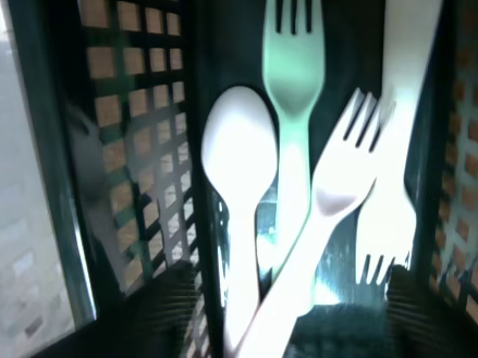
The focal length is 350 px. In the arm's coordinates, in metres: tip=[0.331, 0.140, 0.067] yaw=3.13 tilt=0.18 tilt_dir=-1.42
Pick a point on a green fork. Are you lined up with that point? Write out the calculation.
Green fork: at (293, 49)
Going straight down, the gripper lands at: (293, 200)
Offset right in the image ≈ -0.001 m
Offset up in the image ≈ 0.066 m
Image right, in the arm's axes = (cos(yaw), sin(yaw)) = (cos(3.13), sin(3.13)) = (-1.000, 0.012)
Image up, in the arm's axes = (-sin(yaw), cos(yaw)) = (-0.012, -1.000)
Move = offset right * image right + offset up * image up = -0.001 * (-1.000, 0.012) + 0.066 * (-0.012, -1.000) = (0.000, -0.066) m
Target = tip + move = (0.331, 0.140) + (0.000, -0.066) = (0.331, 0.074) m
Length of the move = sqrt(0.000^2 + (-0.066)^2) = 0.066 m
Lined up (within 0.02 m)? 0.066 >= 0.02, so no
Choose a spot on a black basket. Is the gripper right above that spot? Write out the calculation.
Black basket: at (141, 35)
Going straight down, the gripper lands at: (293, 200)
Offset right in the image ≈ -0.046 m
Offset up in the image ≈ 0.067 m
Image right, in the arm's axes = (cos(yaw), sin(yaw)) = (cos(3.13), sin(3.13)) = (-1.000, 0.012)
Image up, in the arm's axes = (-sin(yaw), cos(yaw)) = (-0.012, -1.000)
Move = offset right * image right + offset up * image up = -0.046 * (-1.000, 0.012) + 0.067 * (-0.012, -1.000) = (0.045, -0.068) m
Target = tip + move = (0.331, 0.140) + (0.045, -0.068) = (0.376, 0.072) m
Length of the move = sqrt(0.045^2 + (-0.068)^2) = 0.082 m
Lined up (within 0.02 m)? 0.082 >= 0.02, so no
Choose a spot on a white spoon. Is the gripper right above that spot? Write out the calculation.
White spoon: at (240, 144)
Going straight down, the gripper lands at: (293, 200)
Offset right in the image ≈ -0.022 m
Offset up in the image ≈ 0.027 m
Image right, in the arm's axes = (cos(yaw), sin(yaw)) = (cos(3.13), sin(3.13)) = (-1.000, 0.012)
Image up, in the arm's axes = (-sin(yaw), cos(yaw)) = (-0.012, -1.000)
Move = offset right * image right + offset up * image up = -0.022 * (-1.000, 0.012) + 0.027 * (-0.012, -1.000) = (0.022, -0.027) m
Target = tip + move = (0.331, 0.140) + (0.022, -0.027) = (0.353, 0.113) m
Length of the move = sqrt(0.022^2 + (-0.027)^2) = 0.035 m
Lined up (within 0.02 m)? 0.035 >= 0.02, so no
